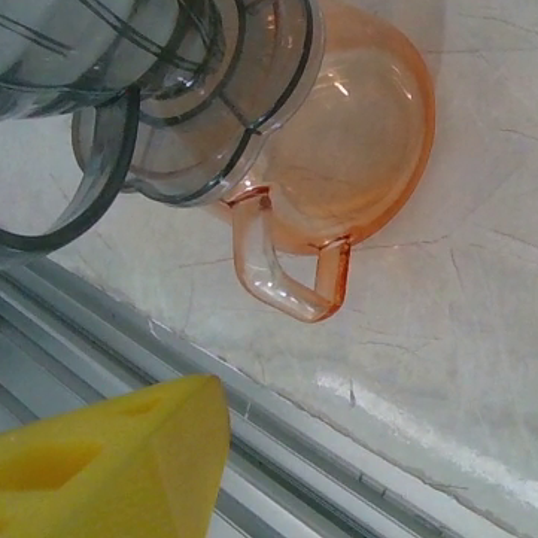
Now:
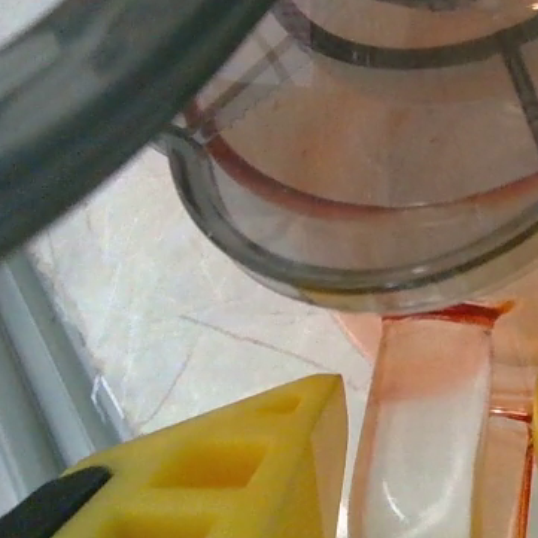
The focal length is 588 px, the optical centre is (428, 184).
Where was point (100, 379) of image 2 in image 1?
[151, 320]
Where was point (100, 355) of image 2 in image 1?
[146, 308]
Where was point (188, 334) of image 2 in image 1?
[188, 273]
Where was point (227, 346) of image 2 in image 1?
[210, 269]
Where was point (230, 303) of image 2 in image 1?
[203, 247]
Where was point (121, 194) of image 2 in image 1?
[118, 219]
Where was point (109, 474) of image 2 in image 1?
on the gripper
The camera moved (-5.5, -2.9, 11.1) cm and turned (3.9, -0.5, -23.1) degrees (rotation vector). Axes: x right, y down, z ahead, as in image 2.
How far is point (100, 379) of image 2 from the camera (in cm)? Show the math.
In image 1: (151, 320)
Lens distortion: small
Corrected for the turn = (151, 320) rotated by (-3.9, 0.5, 23.1) degrees = (115, 241)
Parallax in y = 241 - 379 = -138 px
Pixels from centre = 241 - 184 = 57 px
Depth = (focal length · move down - pixels from centre · move ahead) / parallax = (588 · (-2.9) - 57 · 11.1) / (-138) = (-1705.2 - 632.7) / (-138) = -2337.9 / (-138) = 16.9 cm
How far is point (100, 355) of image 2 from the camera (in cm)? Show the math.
In image 1: (146, 308)
Lens distortion: small
Corrected for the turn = (146, 308) rotated by (-3.9, 0.5, 23.1) degrees = (115, 227)
Parallax in y = 227 - 355 = -128 px
Pixels from centre = 227 - 184 = 43 px
Depth = (focal length · move down - pixels from centre · move ahead) / parallax = (588 · (-2.9) - 43 · 11.1) / (-128) = (-1705.2 - 477.3) / (-128) = -2182.5 / (-128) = 17.1 cm
